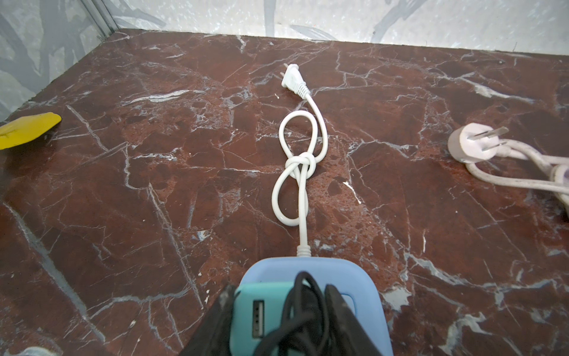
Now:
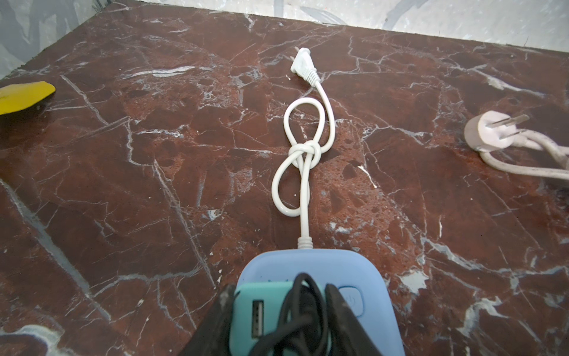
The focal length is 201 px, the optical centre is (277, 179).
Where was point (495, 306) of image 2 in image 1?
[479, 322]
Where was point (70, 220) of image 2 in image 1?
[71, 245]
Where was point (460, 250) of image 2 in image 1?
[444, 264]
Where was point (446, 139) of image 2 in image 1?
[431, 151]
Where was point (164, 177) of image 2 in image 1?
[158, 200]
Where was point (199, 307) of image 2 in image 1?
[187, 328]
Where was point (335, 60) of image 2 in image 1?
[322, 77]
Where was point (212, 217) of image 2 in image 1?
[202, 238]
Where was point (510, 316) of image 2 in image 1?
[494, 333]
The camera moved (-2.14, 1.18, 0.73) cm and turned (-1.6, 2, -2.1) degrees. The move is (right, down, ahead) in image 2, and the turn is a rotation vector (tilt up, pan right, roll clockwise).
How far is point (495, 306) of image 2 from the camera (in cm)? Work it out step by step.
In image 1: (479, 322)
Lens distortion: small, but non-square pixels can throw off triangulation
Depth ≈ 14.7 cm
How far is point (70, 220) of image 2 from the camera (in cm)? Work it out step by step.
In image 1: (71, 245)
Lens distortion: small
Without the rotation = (71, 245) rotated by (1.6, -2, 2.1) degrees = (56, 233)
Parallax in x = 56 - 70 = -14 px
Pixels from centre = 56 - 277 = -221 px
Depth = (focal length · move right - pixels from centre · move ahead) / parallax = (201 · (-2.14) - (-221) · 0.73) / (-14) = (-430.14 - (-161.33)) / (-14) = -268.81 / (-14) = 19.2 cm
